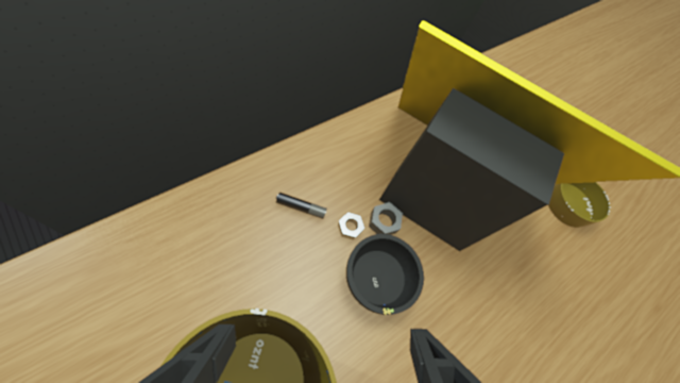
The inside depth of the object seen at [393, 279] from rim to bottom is 2 centimetres.
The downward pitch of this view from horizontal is 63°.
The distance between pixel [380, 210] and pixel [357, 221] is 2 centimetres.
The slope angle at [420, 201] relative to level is 90°.
